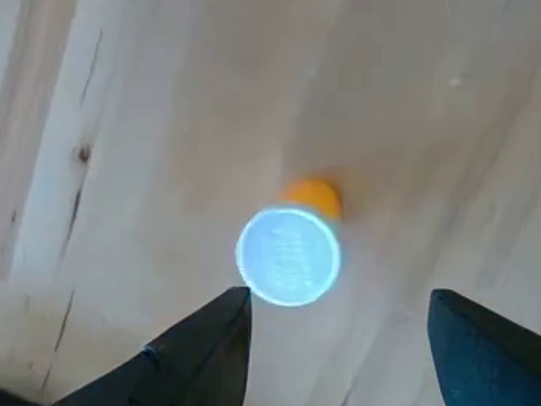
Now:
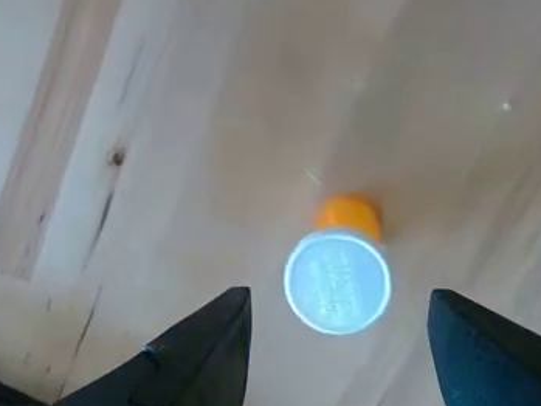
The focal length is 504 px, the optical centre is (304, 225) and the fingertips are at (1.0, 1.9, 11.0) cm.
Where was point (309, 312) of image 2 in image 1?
[262, 284]
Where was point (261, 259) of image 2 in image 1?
[225, 244]
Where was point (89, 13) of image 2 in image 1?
[46, 10]
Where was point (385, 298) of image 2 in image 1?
[334, 269]
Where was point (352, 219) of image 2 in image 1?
[309, 198]
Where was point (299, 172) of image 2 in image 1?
[260, 159]
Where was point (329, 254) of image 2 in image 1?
[278, 228]
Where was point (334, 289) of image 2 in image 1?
[285, 261]
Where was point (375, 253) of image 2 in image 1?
[323, 226]
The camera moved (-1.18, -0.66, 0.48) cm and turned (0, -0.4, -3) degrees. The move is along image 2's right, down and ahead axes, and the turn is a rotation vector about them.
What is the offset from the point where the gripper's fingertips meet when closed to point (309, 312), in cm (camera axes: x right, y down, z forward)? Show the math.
In image 1: (262, 284)
Lens distortion: small
With the camera's turn undone = (262, 284) rotated by (0, 0.4, 3) degrees = (263, 282)
Disparity in x = 263 − 309 = -46 px
Pixels from centre = 263 − 304 = -41 px
Depth = (focal length × move right − pixels from centre × move ahead) ÷ disparity = (504 × (-1.18) − (-41) × 0.48) ÷ (-46) = (-594.72 − (-19.68)) ÷ (-46) = -575.04 ÷ (-46) = 12.5 cm
Right of the camera = (x − centre x) × depth ÷ focal length = (309 − 304) × 12.5 ÷ 504 = 0.1 cm
Down from the camera = (y − centre y) × depth ÷ focal length = (312 − 225) × 12.5 ÷ 504 = 2.2 cm
Offset = (right, down, depth) − fingertips = (0.1, 2.2, 12.5) − (1.0, 1.9, 11.0) = (-0.9, 0.3, 1.5) cm
Between the fingers? maybe
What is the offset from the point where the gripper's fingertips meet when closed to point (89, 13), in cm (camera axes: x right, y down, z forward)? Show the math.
In image 1: (46, 10)
Lens distortion: small
With the camera's turn undone = (46, 10) rotated by (0, 0.4, 3) degrees = (62, -2)
Disparity in x = 62 − 89 = -27 px
Pixels from centre = 62 − 304 = -242 px
Depth = (focal length × move right − pixels from centre × move ahead) ÷ disparity = (504 × (-1.18) − (-242) × 0.48) ÷ (-27) = (-594.72 − (-116.16)) ÷ (-27) = -478.56 ÷ (-27) = 17.7 cm
Right of the camera ≈ -7.6 cm
Down from the camera ≈ -7.6 cm
Offset = (right, down, depth) − fingertips = (-7.6, -7.6, 17.7) − (1.0, 1.9, 11.0) = (-8.6, -9.5, 6.7) cm
Between the fingers? no
